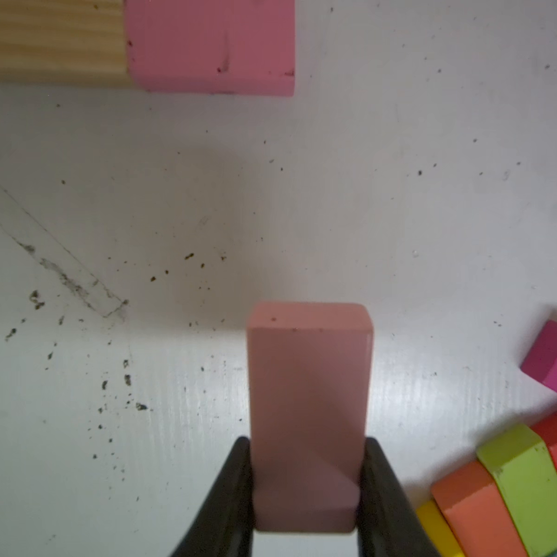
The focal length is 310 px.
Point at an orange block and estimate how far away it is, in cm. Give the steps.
Pixel: (467, 494)
Endpoints: (454, 532), (505, 506)
Apparent span = √((505 - 454)² + (532 - 506)²) = 57 px
Actual span ≈ 2.9 cm
Depth = focal length × actual span / apparent span = 310 × 2.9 / 57 = 15.8 cm
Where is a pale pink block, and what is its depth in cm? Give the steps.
Pixel: (309, 343)
Endpoints: (251, 416), (365, 418)
Apparent span = √((365 - 251)² + (418 - 416)²) = 114 px
Actual span ≈ 2.8 cm
Depth = focal length × actual span / apparent span = 310 × 2.8 / 114 = 7.6 cm
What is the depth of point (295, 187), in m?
0.135
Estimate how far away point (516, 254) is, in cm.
14.9
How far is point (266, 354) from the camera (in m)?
0.071
